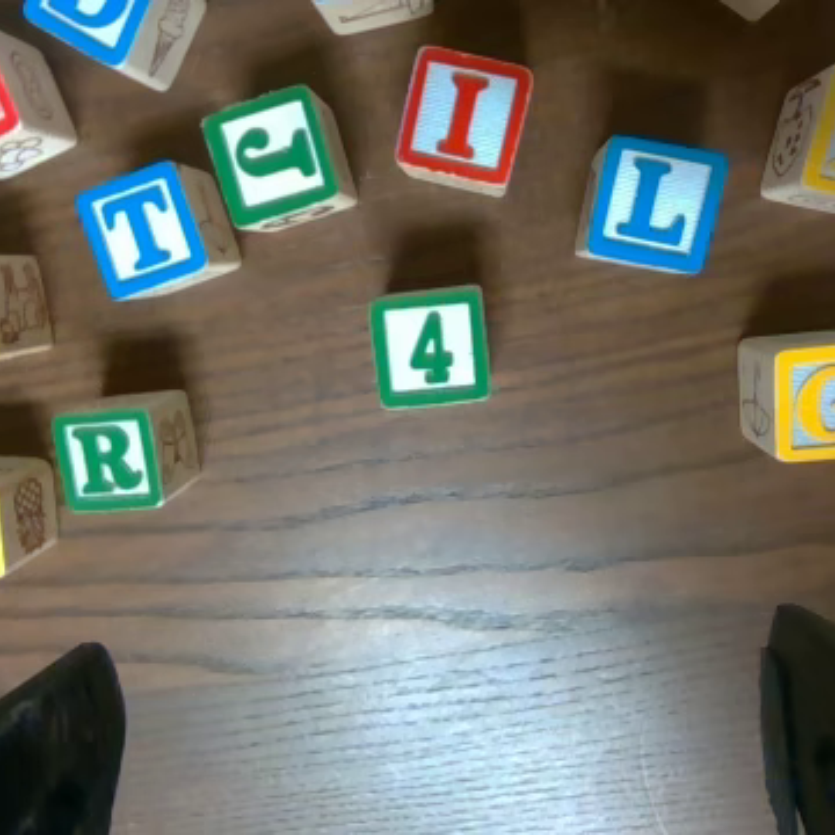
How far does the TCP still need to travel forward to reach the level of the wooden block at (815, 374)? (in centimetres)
10.9 centimeters
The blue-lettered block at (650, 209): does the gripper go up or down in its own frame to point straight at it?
up
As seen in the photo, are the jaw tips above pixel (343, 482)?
no
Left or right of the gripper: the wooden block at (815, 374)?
right
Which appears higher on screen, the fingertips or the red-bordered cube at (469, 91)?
the red-bordered cube at (469, 91)
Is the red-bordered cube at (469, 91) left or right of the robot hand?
right
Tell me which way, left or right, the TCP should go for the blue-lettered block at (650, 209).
right
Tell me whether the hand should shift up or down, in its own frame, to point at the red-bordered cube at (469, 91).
up
